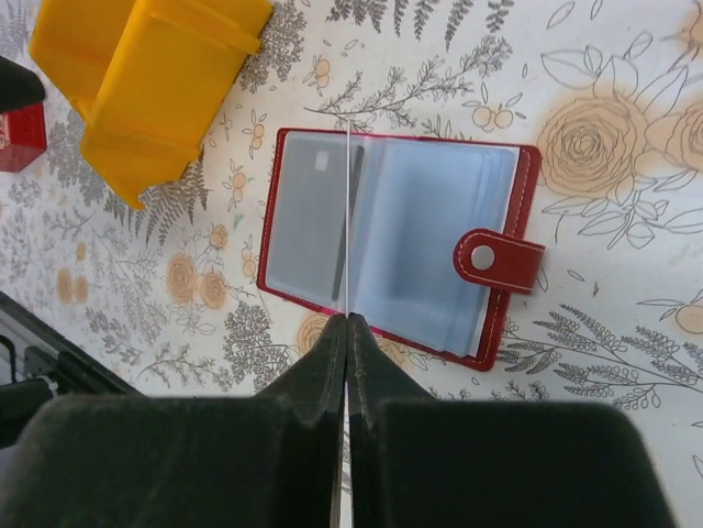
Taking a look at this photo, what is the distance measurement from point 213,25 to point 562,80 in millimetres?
201

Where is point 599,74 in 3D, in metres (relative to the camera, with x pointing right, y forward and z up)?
(0.100, 0.173, 0.079)

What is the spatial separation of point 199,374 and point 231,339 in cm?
4.9

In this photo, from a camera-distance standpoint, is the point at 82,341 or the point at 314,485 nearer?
the point at 314,485

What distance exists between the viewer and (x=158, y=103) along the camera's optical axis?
27.1 centimetres

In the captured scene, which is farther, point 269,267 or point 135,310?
point 135,310

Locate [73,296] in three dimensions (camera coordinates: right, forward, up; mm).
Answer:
(-296, 452, -30)

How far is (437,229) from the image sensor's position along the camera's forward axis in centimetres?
20.6

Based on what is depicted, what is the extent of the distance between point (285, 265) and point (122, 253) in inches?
8.42

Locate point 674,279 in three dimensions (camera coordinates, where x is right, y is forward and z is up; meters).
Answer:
(0.122, 0.161, -0.004)

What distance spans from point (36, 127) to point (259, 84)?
0.350 meters

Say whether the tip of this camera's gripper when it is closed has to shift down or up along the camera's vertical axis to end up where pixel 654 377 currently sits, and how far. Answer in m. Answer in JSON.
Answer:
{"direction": "down", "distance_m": 0.023}

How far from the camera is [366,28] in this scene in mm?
235

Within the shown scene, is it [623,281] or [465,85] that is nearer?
[623,281]

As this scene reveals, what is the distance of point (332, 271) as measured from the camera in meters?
0.243

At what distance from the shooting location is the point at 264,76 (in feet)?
0.922

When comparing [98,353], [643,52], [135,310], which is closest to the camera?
[643,52]

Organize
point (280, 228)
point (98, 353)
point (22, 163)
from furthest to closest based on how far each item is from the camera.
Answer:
point (22, 163), point (98, 353), point (280, 228)

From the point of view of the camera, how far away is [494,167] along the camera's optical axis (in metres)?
0.191

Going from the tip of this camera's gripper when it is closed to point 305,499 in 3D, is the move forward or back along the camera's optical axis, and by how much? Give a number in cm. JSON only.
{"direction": "back", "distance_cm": 9.9}

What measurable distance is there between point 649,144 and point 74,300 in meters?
0.506

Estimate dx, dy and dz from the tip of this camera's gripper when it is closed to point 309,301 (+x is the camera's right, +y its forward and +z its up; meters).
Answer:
(-0.024, 0.105, 0.000)

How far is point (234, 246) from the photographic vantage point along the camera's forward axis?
0.992 feet

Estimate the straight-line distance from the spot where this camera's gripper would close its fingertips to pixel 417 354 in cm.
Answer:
8.6

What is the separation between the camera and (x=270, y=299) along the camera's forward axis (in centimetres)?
28.3

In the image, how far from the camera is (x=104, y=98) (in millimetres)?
247
